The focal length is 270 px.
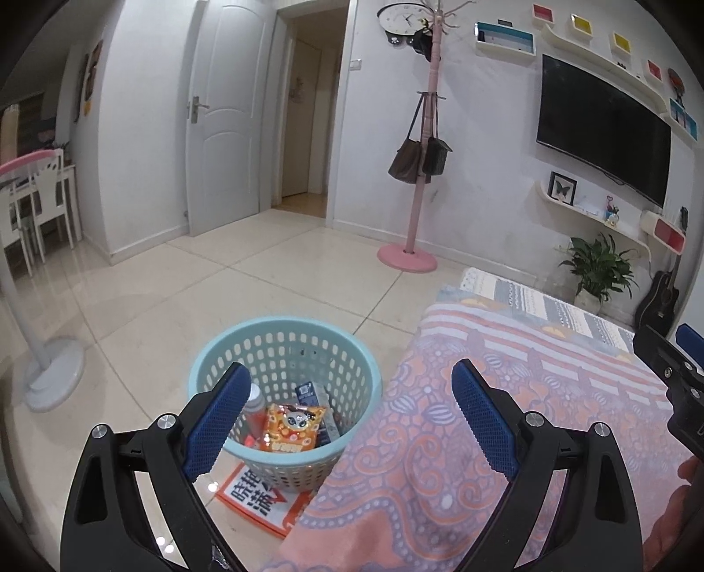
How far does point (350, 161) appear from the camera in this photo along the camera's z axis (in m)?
1.758

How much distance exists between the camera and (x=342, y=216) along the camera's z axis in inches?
77.95

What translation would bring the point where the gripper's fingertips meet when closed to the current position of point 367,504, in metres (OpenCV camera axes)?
(0.011, 0.123, 0.024)

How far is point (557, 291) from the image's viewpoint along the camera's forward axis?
1452 mm

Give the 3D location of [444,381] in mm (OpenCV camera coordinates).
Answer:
(100, 99, 273)

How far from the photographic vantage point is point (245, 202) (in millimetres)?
2118

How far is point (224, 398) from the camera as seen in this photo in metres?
0.084

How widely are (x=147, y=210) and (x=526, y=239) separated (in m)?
2.487

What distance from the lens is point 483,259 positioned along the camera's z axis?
163.4 cm

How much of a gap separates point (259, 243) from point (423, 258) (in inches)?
40.66

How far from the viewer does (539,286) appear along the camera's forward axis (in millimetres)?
1508

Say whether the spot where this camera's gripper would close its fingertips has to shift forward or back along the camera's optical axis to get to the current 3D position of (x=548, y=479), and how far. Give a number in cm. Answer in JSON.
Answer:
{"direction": "back", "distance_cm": 9.0}

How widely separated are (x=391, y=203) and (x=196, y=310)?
1374 mm

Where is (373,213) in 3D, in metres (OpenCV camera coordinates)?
(0.150, -0.548, 1.855)

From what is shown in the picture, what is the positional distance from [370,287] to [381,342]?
38.8 centimetres

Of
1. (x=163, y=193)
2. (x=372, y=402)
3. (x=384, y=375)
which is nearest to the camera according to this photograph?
(x=372, y=402)

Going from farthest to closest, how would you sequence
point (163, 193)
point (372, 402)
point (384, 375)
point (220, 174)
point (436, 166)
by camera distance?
point (220, 174) > point (163, 193) > point (436, 166) > point (384, 375) > point (372, 402)

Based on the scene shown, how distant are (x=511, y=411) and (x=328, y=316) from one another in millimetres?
1001

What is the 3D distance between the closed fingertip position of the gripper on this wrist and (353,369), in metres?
0.313

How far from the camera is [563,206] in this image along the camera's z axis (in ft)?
3.898

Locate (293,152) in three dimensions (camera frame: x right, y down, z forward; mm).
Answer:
(-683, -1596, 2797)

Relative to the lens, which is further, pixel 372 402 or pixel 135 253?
pixel 135 253

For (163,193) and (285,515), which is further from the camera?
(163,193)

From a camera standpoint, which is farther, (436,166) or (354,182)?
(354,182)

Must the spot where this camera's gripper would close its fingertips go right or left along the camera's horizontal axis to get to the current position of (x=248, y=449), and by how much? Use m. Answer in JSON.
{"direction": "left", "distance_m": 0.112}

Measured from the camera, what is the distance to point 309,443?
334mm

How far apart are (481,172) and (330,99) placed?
2345 millimetres
